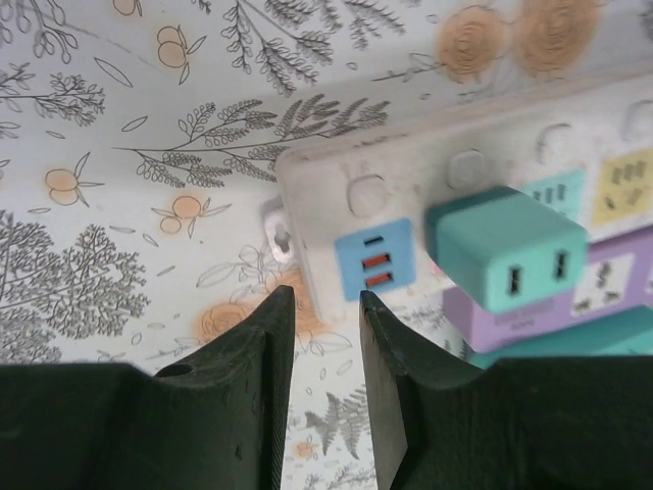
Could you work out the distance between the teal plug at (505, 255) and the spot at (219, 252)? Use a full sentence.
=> The vector from the teal plug at (505, 255) to the spot at (219, 252) has a length of 12.2 cm.
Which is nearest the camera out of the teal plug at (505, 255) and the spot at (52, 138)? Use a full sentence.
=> Between the teal plug at (505, 255) and the spot at (52, 138), the one more in the foreground is the teal plug at (505, 255).
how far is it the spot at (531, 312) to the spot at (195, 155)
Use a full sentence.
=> Taking depth into account, the spot at (531, 312) and the spot at (195, 155) are 18.6 cm apart.
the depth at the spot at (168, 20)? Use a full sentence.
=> From where the picture was taken, the spot at (168, 20) is about 14.0 cm away.
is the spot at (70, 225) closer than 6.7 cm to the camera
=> no
